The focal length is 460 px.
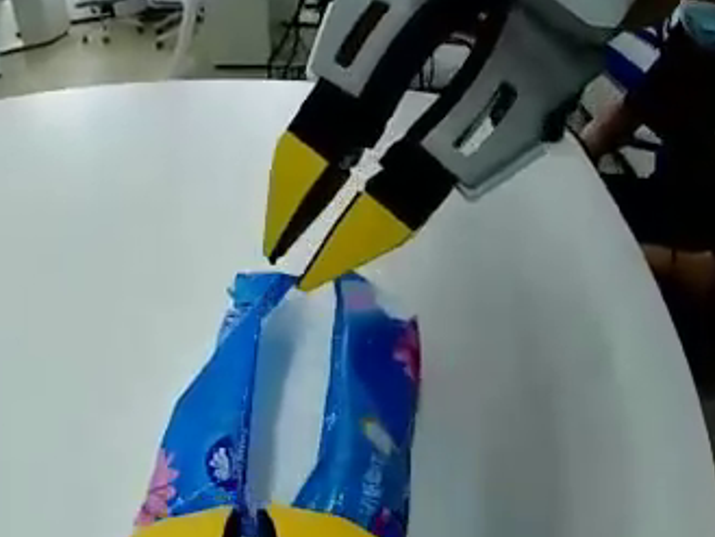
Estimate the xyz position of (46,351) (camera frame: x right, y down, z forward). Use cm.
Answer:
(-17.6, 4.6, 21.6)

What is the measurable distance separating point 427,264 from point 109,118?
0.369m

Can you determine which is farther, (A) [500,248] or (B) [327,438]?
(A) [500,248]

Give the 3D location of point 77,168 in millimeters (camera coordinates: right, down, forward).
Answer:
(-247, -97, 352)

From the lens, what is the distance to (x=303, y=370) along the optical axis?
0.549ft

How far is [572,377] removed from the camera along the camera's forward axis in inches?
9.68

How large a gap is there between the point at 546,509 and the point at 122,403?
0.720 feet

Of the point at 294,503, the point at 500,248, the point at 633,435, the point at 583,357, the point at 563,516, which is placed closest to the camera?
the point at 294,503

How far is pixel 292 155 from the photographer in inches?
5.97

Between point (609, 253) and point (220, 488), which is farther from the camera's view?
point (609, 253)

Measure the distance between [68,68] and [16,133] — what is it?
3106 mm

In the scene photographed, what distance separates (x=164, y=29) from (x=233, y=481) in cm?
397.7

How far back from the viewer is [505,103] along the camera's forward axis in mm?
128

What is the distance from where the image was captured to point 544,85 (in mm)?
122

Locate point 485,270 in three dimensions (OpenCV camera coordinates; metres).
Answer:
(0.087, 0.000, 0.301)

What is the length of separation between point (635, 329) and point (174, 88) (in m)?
0.523

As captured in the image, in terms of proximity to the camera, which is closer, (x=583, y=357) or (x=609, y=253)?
(x=583, y=357)

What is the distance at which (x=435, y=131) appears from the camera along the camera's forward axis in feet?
0.444

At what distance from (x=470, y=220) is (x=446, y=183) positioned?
20.7 centimetres

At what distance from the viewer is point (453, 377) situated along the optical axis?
0.238m

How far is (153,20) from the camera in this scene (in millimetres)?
3301

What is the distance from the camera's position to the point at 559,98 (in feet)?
0.399

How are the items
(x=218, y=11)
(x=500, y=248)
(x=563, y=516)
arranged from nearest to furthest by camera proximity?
1. (x=563, y=516)
2. (x=500, y=248)
3. (x=218, y=11)
